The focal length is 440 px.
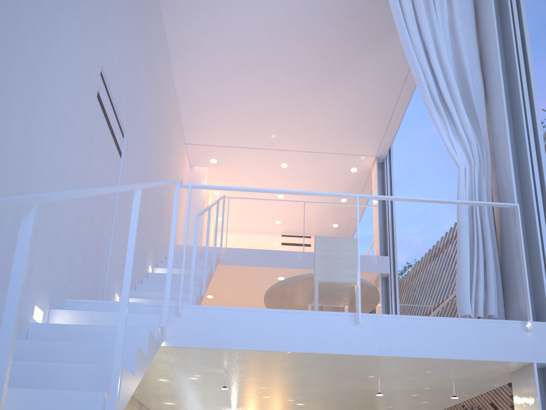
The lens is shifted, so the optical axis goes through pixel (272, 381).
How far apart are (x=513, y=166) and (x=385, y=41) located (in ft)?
6.07

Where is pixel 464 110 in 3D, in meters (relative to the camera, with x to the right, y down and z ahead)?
(0.88, -1.25, 2.02)

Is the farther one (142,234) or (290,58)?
(290,58)

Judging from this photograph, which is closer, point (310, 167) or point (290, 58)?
point (290, 58)

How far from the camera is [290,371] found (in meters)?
1.87

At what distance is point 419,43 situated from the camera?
2106mm

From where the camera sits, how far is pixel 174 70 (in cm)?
325

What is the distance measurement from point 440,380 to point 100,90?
1.93m

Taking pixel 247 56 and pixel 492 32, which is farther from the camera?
pixel 247 56

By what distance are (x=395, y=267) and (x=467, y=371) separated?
2222 mm

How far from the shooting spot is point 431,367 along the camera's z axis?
1.74 meters

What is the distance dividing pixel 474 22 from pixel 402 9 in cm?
36

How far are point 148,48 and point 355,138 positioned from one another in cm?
192

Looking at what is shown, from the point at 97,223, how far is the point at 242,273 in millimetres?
2001

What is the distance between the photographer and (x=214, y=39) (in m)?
3.02

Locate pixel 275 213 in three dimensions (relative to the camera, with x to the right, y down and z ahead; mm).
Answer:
(27, -1882, 4910)

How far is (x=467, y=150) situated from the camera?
1986 mm

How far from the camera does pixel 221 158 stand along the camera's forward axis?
13.5 feet

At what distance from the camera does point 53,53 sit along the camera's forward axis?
1.43 meters

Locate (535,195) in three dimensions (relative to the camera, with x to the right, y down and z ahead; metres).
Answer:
(1.09, -0.77, 1.83)

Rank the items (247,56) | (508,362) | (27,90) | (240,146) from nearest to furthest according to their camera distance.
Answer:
(27,90) < (508,362) < (247,56) < (240,146)

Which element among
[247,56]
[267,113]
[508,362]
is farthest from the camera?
[267,113]

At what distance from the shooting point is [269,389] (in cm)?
223
